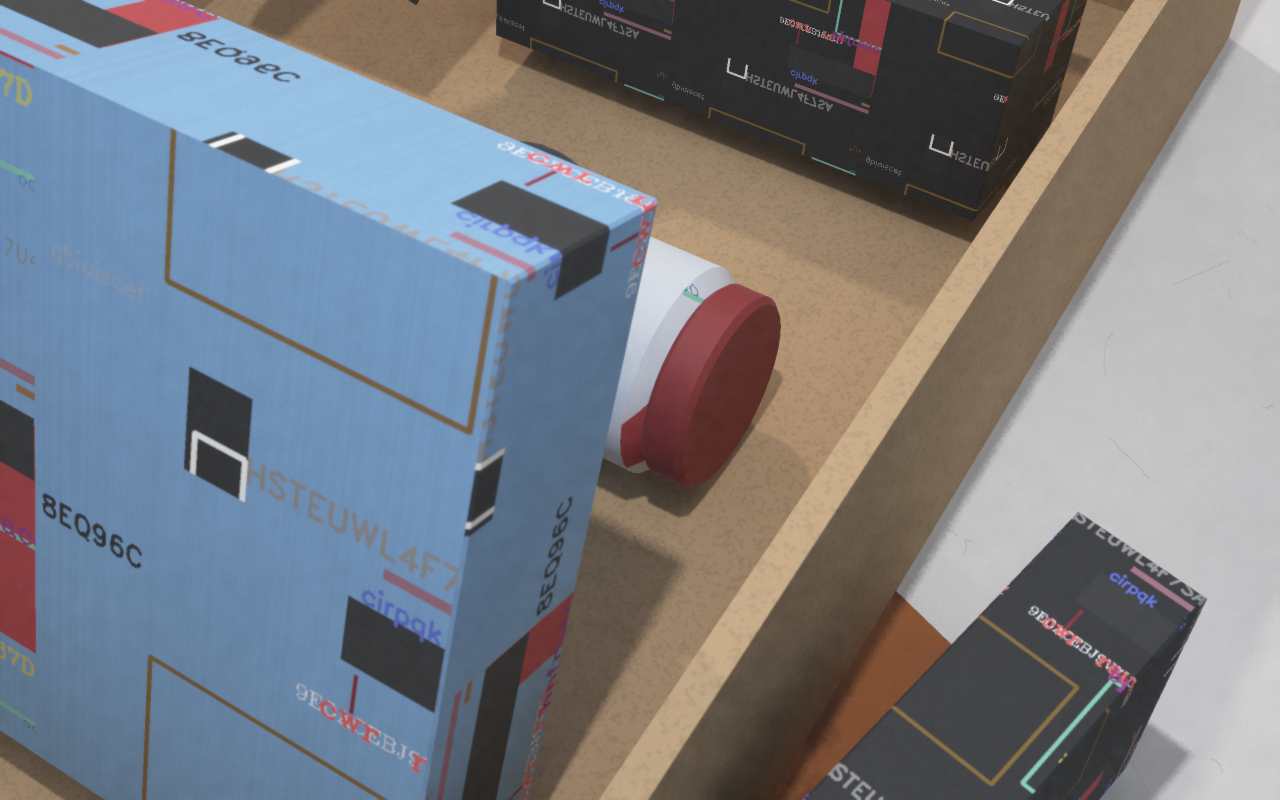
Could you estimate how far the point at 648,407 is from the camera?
1.605ft

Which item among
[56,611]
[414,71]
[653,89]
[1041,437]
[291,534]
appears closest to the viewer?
[291,534]

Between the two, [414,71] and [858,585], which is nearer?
[858,585]

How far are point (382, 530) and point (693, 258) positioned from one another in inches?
7.53

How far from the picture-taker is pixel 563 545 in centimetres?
38.7

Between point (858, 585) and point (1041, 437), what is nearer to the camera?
point (858, 585)

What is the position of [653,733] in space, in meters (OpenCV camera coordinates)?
(0.003, 0.073, 0.351)

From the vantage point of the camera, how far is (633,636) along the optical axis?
0.499 meters

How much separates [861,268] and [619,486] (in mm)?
132

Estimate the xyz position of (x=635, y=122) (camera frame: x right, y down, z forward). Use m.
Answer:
(-0.002, -0.112, 0.645)

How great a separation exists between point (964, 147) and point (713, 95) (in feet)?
0.336

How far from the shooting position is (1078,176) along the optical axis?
0.490 m

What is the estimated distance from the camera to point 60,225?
0.364 metres

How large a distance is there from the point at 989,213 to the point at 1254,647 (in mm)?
195

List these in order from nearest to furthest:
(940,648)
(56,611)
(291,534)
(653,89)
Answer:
(291,534)
(56,611)
(940,648)
(653,89)

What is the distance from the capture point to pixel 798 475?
535mm

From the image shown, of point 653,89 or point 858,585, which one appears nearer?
point 858,585

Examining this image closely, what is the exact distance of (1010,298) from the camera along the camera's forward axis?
1.554ft

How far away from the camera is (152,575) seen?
39.6 cm

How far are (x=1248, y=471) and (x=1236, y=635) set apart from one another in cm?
6.5

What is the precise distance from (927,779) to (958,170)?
27.2 cm

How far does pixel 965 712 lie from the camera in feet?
1.233

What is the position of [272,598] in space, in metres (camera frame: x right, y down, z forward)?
(-0.087, 0.047, 0.376)
